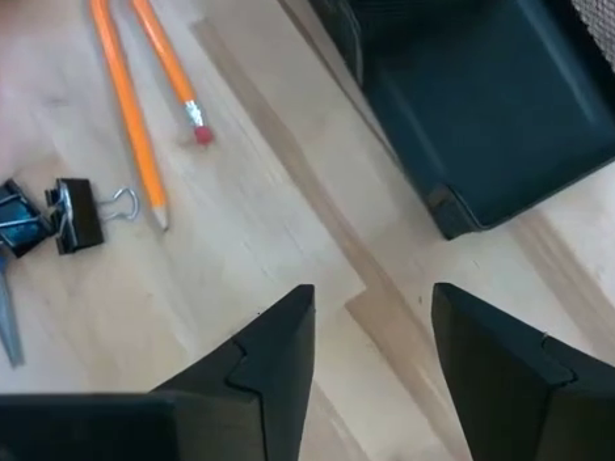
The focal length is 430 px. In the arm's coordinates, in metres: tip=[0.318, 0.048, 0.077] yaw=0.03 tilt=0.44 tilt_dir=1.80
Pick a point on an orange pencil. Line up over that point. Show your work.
Orange pencil: pixel (131, 115)
Going straight down, the gripper lands at: (382, 287)
Gap right in the picture ≈ -0.121 m
Gap up in the picture ≈ 0.082 m
Picture right, in the arm's axes = (cos(yaw), sin(yaw)) = (cos(0.03), sin(0.03)) = (1.000, 0.030)
Picture up, in the arm's axes = (-sin(yaw), cos(yaw)) = (-0.030, 1.000)
Move = gap right · picture right + gap up · picture up = -0.121 · (1.000, 0.030) + 0.082 · (-0.030, 1.000) = (-0.123, 0.078) m
New position = tip + move = (0.318, 0.048) + (-0.123, 0.078) = (0.195, 0.126) m
Distance to move = √((-0.123)² + 0.078²) = 0.146 m
Already lined up (within 0.02 m)? 0.146 ≥ 0.02, so no
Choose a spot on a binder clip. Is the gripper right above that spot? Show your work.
Binder clip: pixel (76, 220)
Going straight down, the gripper lands at: (382, 287)
Gap right in the picture ≈ -0.138 m
Gap up in the picture ≈ 0.030 m
Picture right, in the arm's axes = (cos(yaw), sin(yaw)) = (cos(0.03), sin(0.03)) = (1.000, 0.030)
Picture up, in the arm's axes = (-sin(yaw), cos(yaw)) = (-0.030, 1.000)
Move = gap right · picture right + gap up · picture up = -0.138 · (1.000, 0.030) + 0.030 · (-0.030, 1.000) = (-0.139, 0.026) m
New position = tip + move = (0.318, 0.048) + (-0.139, 0.026) = (0.179, 0.074) m
Distance to move = √((-0.139)² + 0.026²) = 0.141 m
Lined up (within 0.02 m)? 0.141 ≥ 0.02, so no
